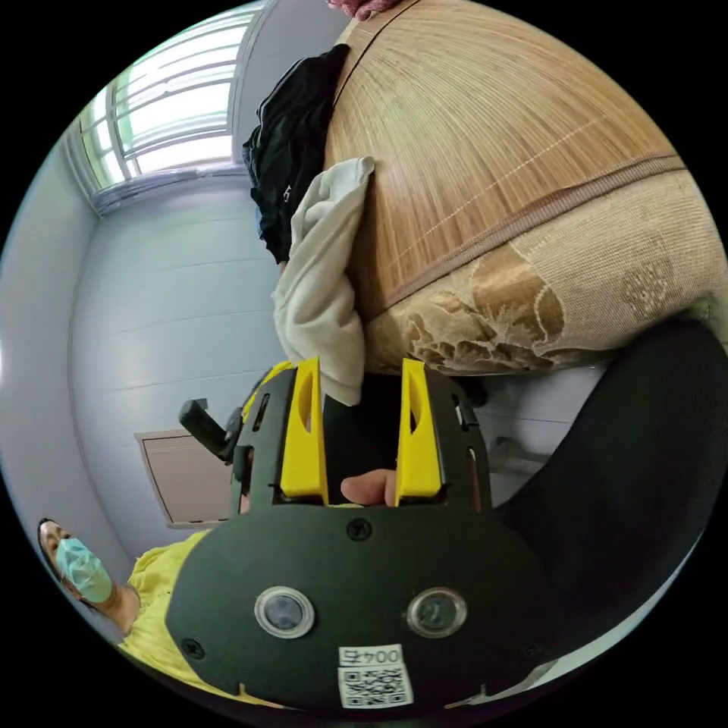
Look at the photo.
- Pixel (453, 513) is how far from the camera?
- That's 5 centimetres.
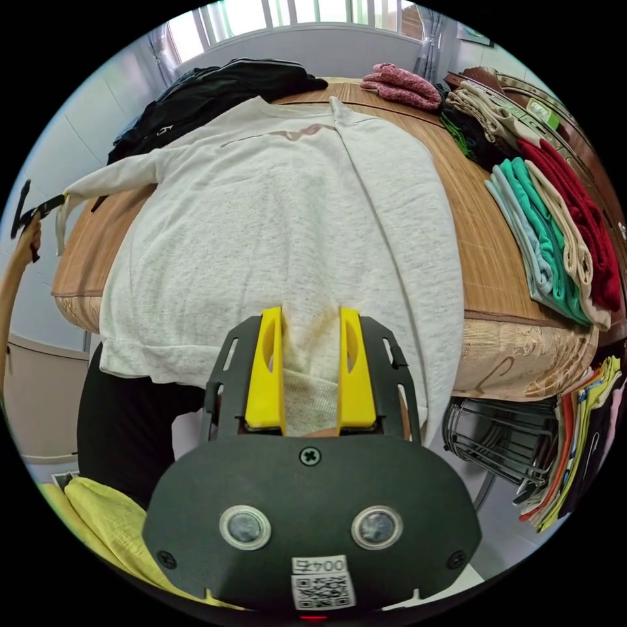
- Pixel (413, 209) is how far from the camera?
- That's 16 centimetres.
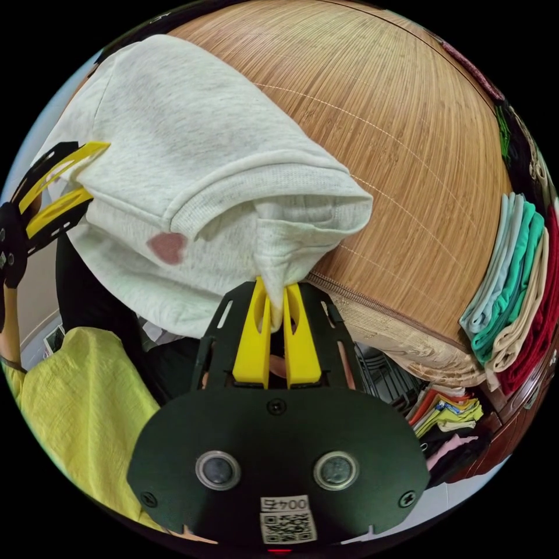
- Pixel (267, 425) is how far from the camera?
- That's 4 centimetres.
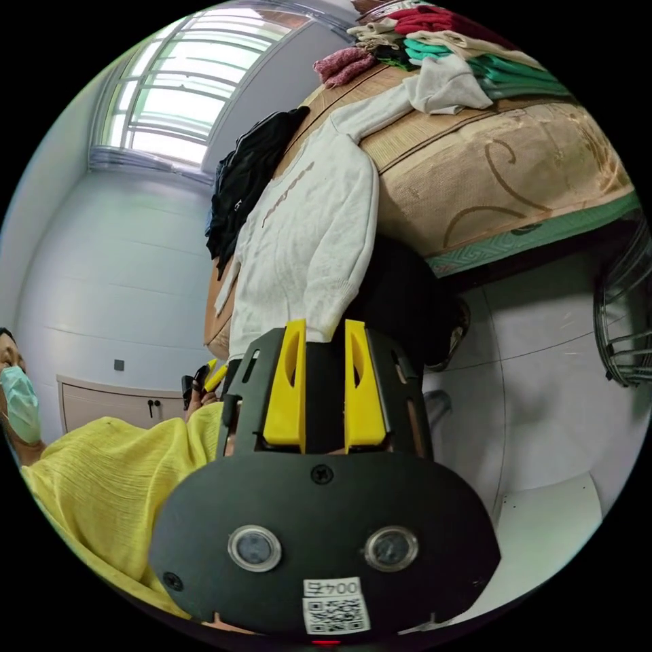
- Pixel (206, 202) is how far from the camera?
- That's 215 centimetres.
